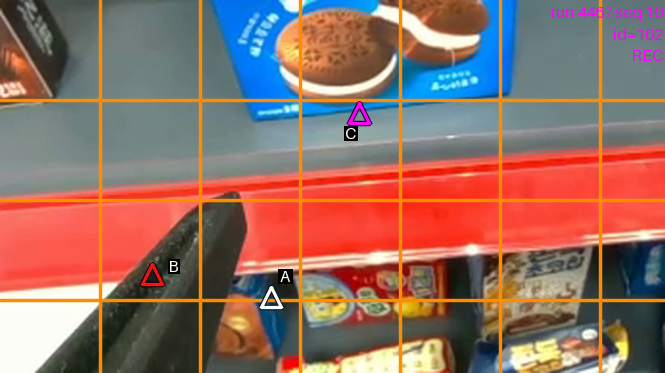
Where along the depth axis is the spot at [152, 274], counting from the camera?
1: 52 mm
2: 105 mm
2

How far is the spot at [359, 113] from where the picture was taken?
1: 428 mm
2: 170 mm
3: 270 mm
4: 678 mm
3

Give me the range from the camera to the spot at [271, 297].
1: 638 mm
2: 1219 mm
1

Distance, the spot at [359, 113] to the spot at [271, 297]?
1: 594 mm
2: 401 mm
2

